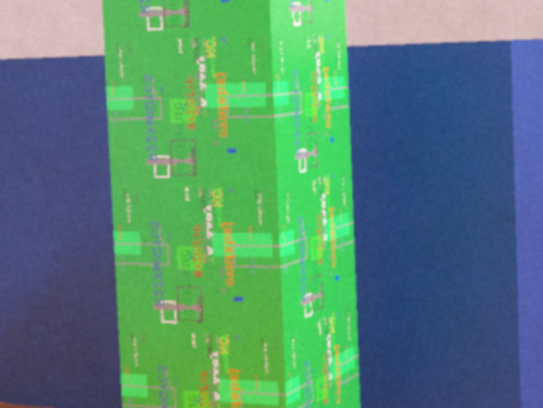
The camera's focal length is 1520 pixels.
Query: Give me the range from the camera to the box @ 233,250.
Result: About 54.1 cm.
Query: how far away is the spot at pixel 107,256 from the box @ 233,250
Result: About 18.5 cm.
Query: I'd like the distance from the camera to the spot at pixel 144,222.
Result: About 55.5 cm.
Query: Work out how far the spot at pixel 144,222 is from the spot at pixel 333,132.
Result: About 8.1 cm.
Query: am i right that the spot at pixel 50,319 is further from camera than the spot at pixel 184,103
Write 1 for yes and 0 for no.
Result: 1
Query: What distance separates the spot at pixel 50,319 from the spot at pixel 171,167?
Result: About 21.4 cm.
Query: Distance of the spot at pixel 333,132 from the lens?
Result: About 57.7 cm.
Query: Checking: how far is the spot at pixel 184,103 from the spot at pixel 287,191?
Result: About 4.8 cm.
